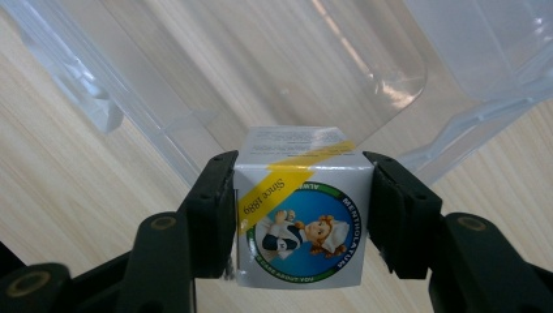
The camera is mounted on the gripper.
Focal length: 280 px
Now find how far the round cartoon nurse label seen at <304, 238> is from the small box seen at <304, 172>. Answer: 2.0 cm.
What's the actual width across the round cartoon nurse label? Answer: 3.4 cm.
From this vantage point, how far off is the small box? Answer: 8.4 cm.
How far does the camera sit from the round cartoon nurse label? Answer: 8.7 cm.
